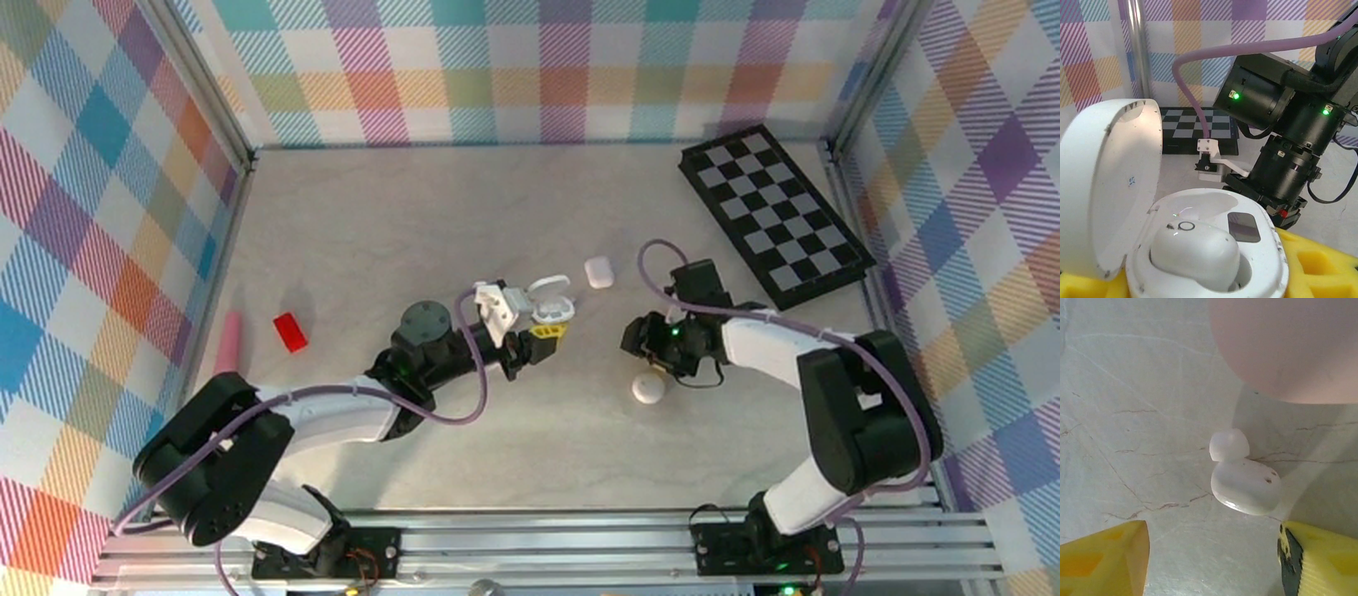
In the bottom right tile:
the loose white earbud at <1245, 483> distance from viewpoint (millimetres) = 80
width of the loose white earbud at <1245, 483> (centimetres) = 1.6
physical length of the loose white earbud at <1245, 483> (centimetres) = 2.8
